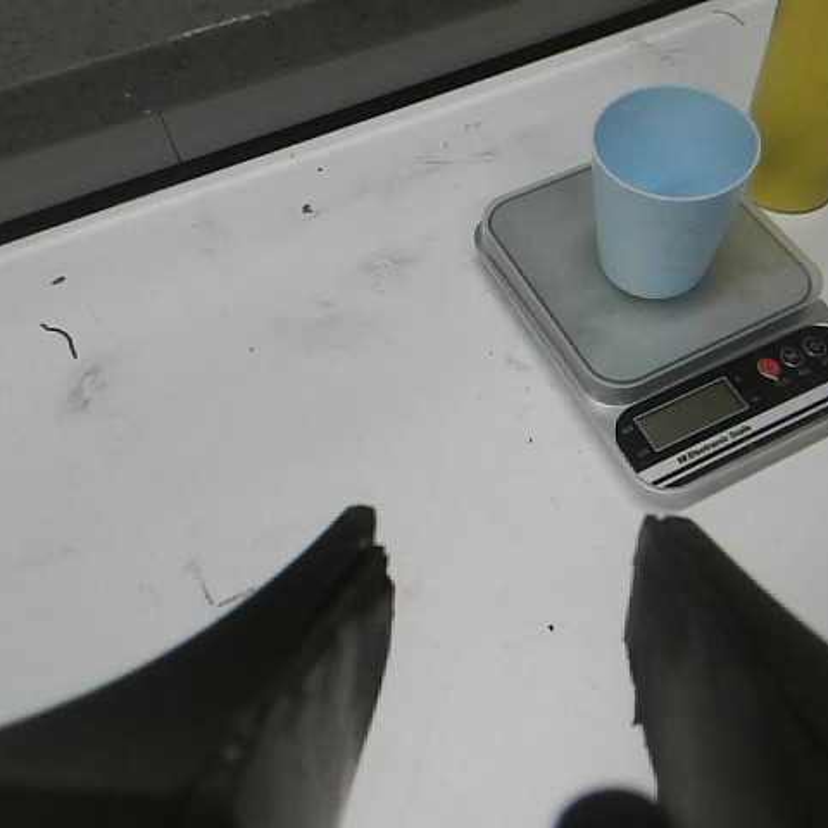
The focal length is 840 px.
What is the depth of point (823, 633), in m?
0.374
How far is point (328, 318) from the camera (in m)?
0.479
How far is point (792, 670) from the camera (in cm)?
8.0
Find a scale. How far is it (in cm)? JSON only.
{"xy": [704, 383], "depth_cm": 42.4}
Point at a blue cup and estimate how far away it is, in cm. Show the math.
Location: (673, 147)
Opposite edges: (614, 282), (700, 90)
Size in pixels = sqrt((700 - 614)**2 + (282 - 90)**2) = 210 px
Real size ~ 9.9 cm
Depth = focal length * real size / size in pixels = 840 * 9.9 / 210 = 39.6 cm
